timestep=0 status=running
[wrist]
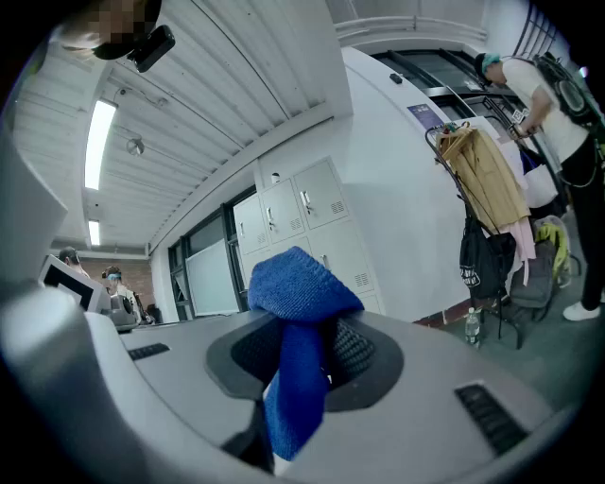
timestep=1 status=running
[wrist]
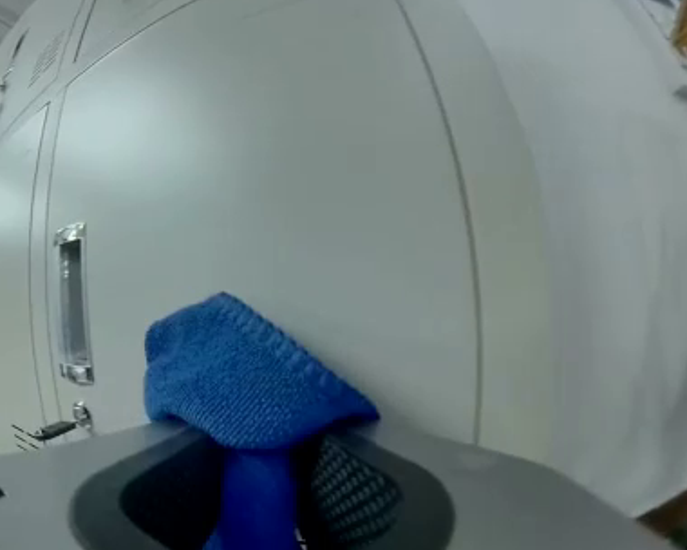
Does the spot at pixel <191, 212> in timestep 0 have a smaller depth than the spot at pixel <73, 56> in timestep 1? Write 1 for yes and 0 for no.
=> 0
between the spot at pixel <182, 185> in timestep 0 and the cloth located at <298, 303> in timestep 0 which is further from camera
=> spot at pixel <182, 185> in timestep 0
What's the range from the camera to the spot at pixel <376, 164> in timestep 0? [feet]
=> 4.0
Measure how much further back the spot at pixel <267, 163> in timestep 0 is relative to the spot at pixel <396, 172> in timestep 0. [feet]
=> 2.0
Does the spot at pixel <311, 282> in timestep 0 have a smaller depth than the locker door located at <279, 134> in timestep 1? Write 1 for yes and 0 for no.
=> 1
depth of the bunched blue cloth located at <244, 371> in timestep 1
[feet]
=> 0.3
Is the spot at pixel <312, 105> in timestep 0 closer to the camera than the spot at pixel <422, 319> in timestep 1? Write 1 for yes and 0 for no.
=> 0
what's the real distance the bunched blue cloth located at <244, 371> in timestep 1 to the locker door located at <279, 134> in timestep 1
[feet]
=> 0.3
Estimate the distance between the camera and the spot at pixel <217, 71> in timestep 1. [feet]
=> 0.4
